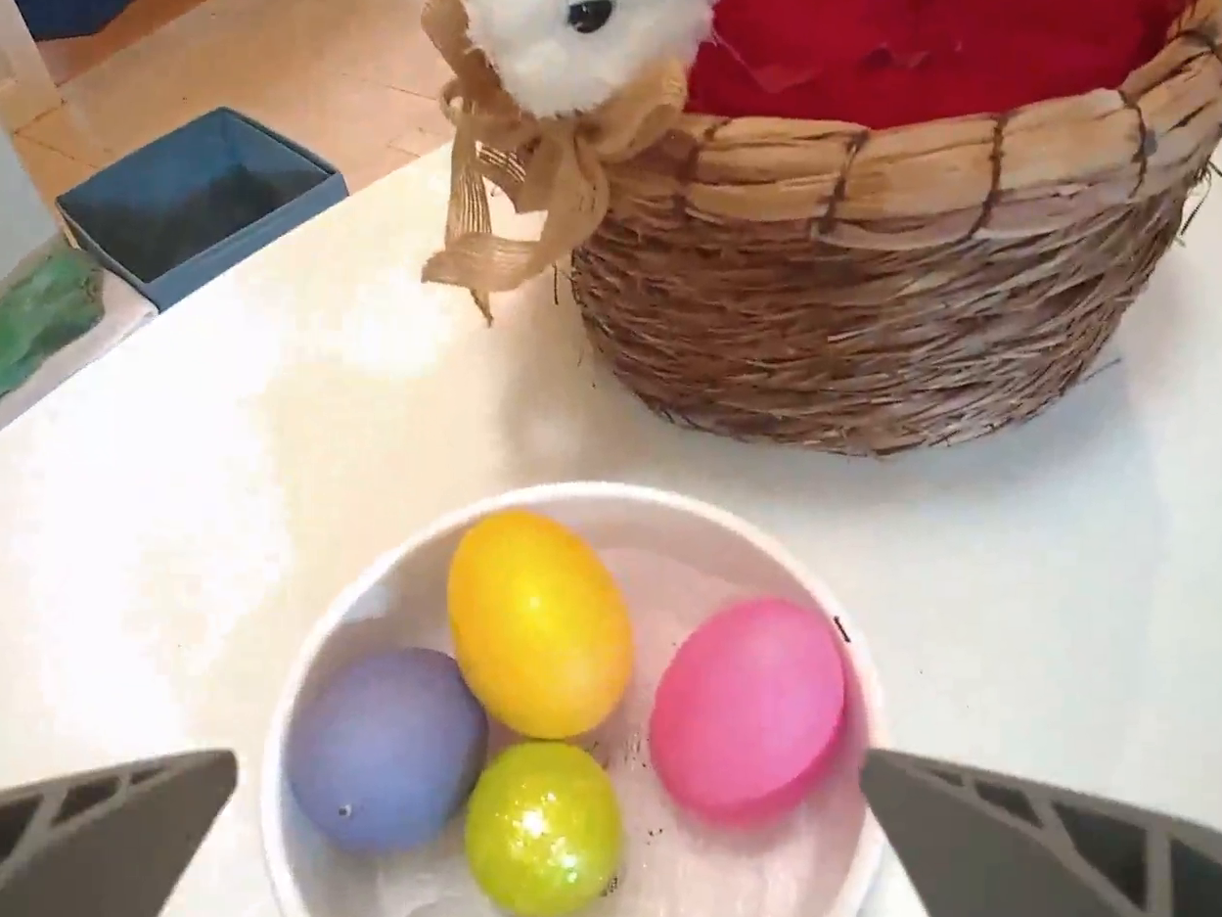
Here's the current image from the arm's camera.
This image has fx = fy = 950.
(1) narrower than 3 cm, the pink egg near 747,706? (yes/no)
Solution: no
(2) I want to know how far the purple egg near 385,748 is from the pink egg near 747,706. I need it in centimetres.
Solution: The distance is about 7.8 cm.
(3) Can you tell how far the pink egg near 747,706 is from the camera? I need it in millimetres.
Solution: Roughly 201 mm.
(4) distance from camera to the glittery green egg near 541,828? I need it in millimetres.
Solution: 193 mm from the camera.
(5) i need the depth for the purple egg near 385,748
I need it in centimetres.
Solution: It's 20.1 cm away.
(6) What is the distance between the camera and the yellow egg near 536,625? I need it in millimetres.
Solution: It's roughly 206 mm from the lens.
